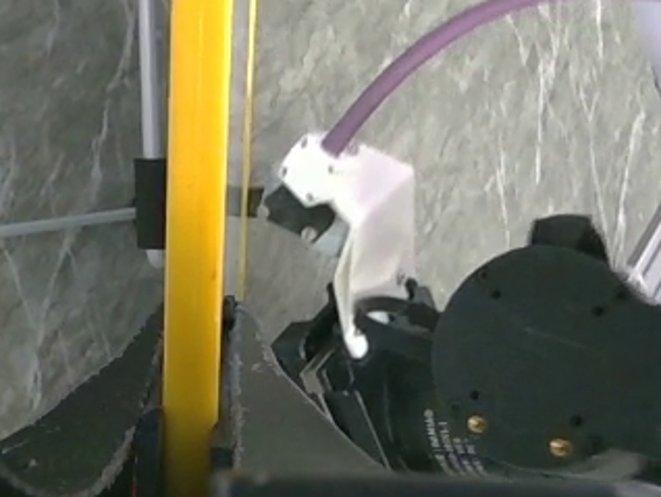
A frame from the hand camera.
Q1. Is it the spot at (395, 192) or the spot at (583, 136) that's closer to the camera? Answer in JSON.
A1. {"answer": "spot at (395, 192)"}

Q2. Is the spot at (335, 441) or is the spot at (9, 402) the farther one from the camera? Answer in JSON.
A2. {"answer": "spot at (9, 402)"}

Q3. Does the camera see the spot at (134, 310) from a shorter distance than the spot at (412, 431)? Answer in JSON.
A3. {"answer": false}

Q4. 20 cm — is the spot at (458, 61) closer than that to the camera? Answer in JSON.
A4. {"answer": false}

